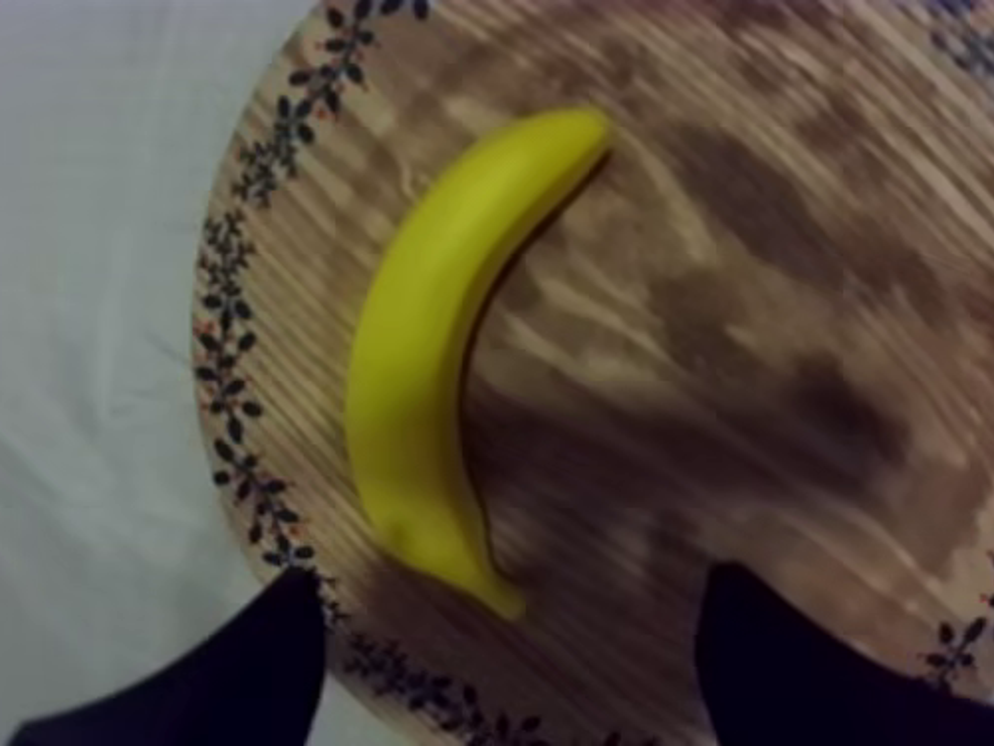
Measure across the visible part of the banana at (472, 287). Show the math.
Real size ≈ 14.3 cm
Endpoints: (421, 570), (502, 129)
Size in pixels = √((502 − 421)² + (570 − 129)²) = 448 px
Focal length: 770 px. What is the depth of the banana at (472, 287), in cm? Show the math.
Distance from the camera = focal length × real size ÷ size in pixels = 770 × 14.3 ÷ 448 = 24.6 cm
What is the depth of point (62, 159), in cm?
29.2
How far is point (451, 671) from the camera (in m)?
0.261
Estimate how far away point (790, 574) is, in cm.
22.9
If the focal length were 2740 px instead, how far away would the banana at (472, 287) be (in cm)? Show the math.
Distance from the camera = focal length × real size ÷ size in pixels = 2740 × 14.3 ÷ 448 = 87.5 cm
